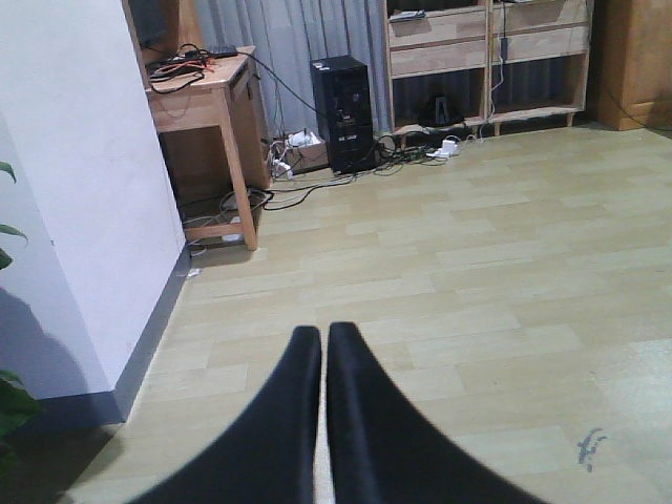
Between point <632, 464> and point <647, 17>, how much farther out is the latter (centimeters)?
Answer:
Something like 176 centimetres.
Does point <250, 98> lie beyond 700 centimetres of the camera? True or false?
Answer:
False.
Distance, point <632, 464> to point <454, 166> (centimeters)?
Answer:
About 205 centimetres, straight-line.
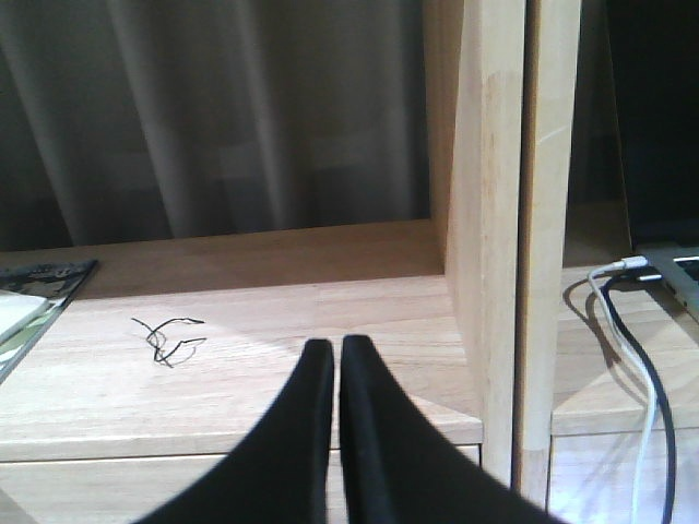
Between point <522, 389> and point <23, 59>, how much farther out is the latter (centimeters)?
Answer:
Something like 30 centimetres.
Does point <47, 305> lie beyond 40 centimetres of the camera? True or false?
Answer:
True.
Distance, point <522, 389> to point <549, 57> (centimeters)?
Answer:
About 19 centimetres, straight-line.
